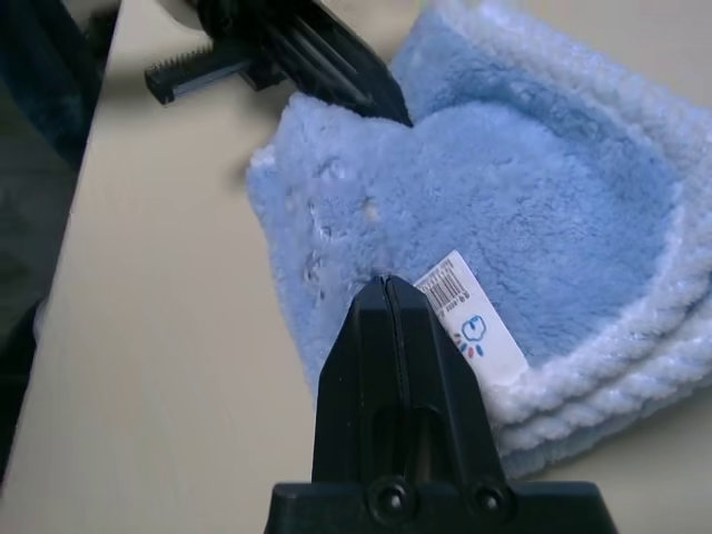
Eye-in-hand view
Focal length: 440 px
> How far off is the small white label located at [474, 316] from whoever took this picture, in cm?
12.2 centimeters.
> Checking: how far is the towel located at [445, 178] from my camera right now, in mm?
About 154 millimeters from the camera.
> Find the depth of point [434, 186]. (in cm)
Around 15.3 centimeters.
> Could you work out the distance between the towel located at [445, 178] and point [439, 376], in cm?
The distance is about 8.7 centimeters.
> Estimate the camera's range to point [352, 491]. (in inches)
The camera is 2.5 inches from point [352, 491].
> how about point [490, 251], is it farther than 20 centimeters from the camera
No
